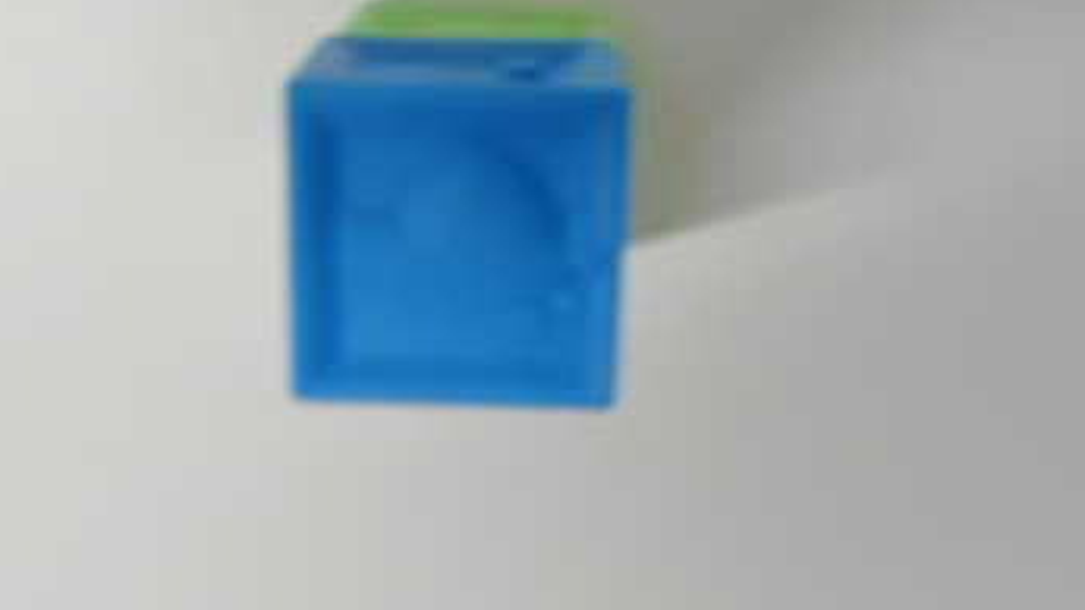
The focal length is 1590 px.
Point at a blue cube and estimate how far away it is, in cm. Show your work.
Position in the image: (457, 165)
Edges: (295, 218), (628, 222)
Apparent size = √((628 - 295)² + (222 - 218)²) = 333 px
True size ≈ 5.2 cm
Depth = focal length × true size / apparent size = 1590 × 5.2 / 333 = 24.8 cm
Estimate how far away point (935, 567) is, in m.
0.378
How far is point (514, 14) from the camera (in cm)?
34.2
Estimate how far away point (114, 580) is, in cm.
38.2
